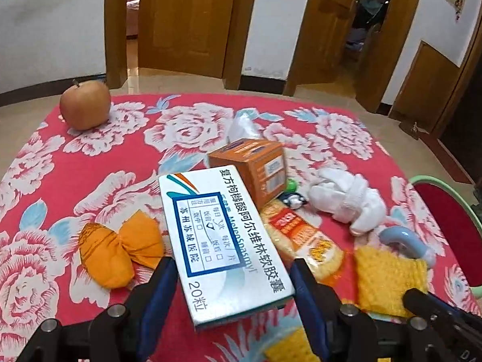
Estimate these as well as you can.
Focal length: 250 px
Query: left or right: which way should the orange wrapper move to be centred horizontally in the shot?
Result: right
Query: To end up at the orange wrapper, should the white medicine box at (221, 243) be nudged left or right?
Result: left
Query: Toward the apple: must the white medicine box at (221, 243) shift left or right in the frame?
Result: left
